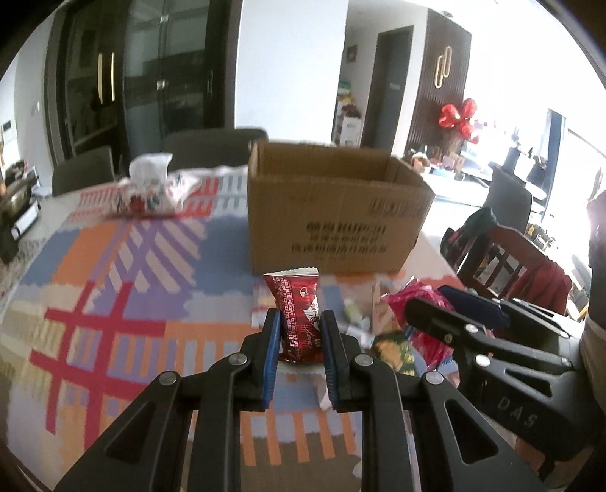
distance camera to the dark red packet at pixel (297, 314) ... 4.7 in
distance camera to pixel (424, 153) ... 81.1 in
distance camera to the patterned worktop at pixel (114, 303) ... 9.9 in
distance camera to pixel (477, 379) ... 2.5 in
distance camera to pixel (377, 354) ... 9.4 in
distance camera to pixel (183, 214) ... 16.8 in
